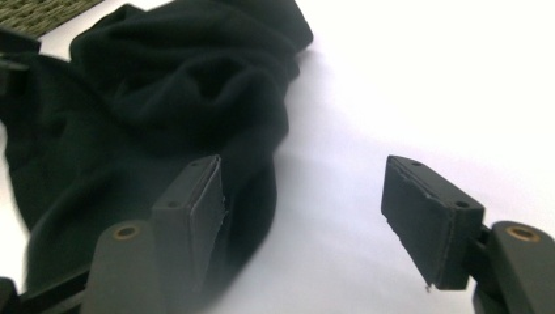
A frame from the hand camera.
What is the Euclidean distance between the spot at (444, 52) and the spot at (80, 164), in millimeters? Around 282 mm.
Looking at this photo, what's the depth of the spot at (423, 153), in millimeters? I'd estimate 178 mm.
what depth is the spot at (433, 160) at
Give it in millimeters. The spot at (433, 160) sits about 175 mm away.
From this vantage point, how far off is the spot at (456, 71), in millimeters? Roughly 220 mm from the viewpoint.
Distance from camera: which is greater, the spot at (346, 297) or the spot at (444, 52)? It's the spot at (444, 52).
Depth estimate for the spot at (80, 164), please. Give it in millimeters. That's 175 mm.
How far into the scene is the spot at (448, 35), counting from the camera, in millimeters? It's about 248 mm away.
